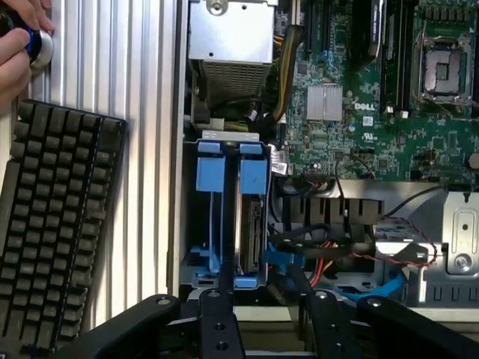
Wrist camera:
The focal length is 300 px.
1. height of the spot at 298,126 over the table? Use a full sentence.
Measured up from the table, the spot at 298,126 is at 0.016 meters.
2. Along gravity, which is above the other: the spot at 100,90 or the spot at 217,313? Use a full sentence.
Of the spot at 100,90 and the spot at 217,313, the spot at 217,313 is higher.
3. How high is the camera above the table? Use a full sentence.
The lens's height over the table is 0.389 meters.
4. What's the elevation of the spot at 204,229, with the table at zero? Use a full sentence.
Measured up from the table, the spot at 204,229 is at 0.117 meters.
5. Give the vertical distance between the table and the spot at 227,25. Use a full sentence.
The spot at 227,25 is 0.166 meters above the table.
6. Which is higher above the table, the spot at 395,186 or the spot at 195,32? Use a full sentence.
The one that's higher is the spot at 195,32.
